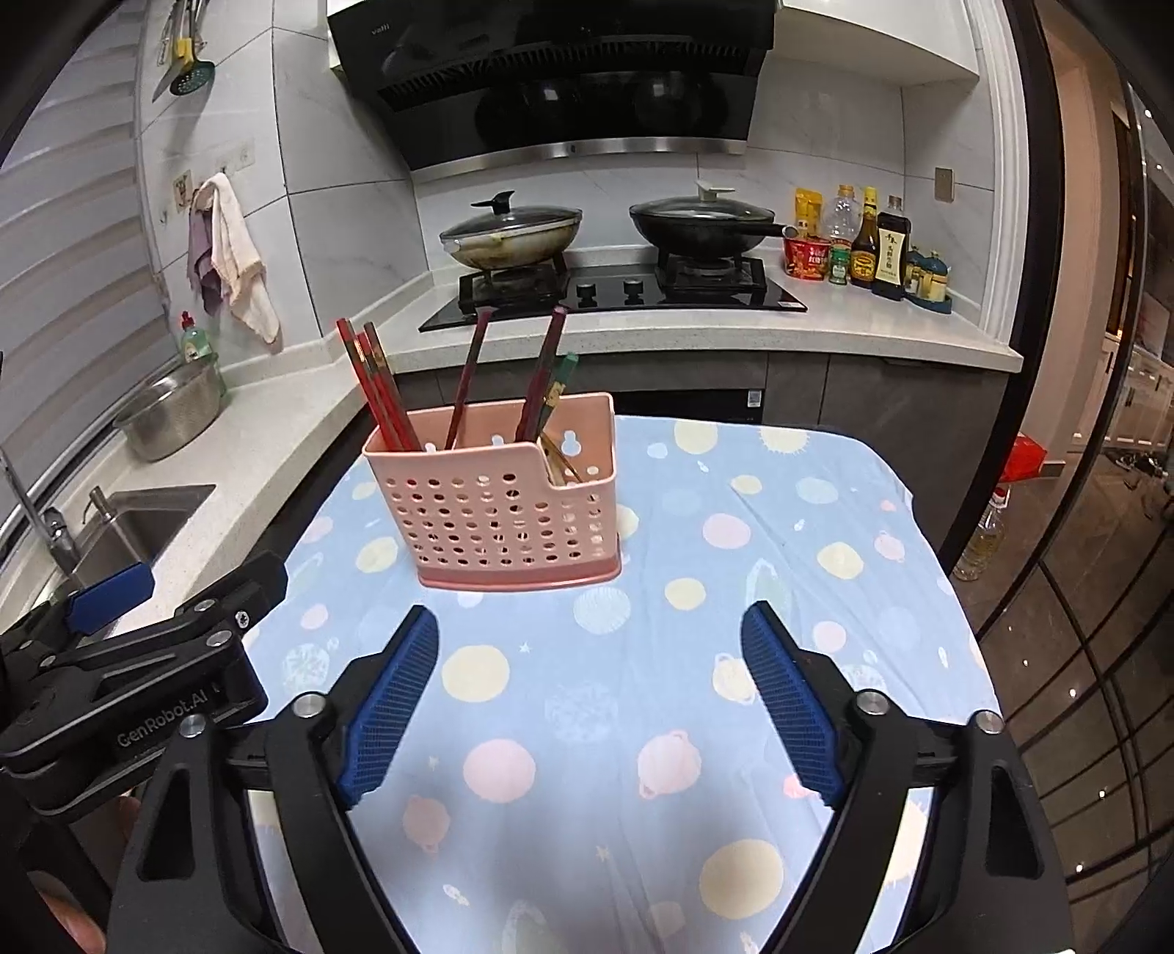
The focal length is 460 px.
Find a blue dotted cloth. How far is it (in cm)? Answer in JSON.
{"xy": [593, 783], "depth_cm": 24.8}
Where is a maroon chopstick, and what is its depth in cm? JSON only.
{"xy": [536, 392], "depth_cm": 26.7}
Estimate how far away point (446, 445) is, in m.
0.352
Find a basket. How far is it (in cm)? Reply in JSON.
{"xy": [483, 518], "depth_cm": 33.4}
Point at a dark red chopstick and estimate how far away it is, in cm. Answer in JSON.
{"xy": [344, 326], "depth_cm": 30.5}
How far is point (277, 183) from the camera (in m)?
0.524
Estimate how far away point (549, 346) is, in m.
0.244
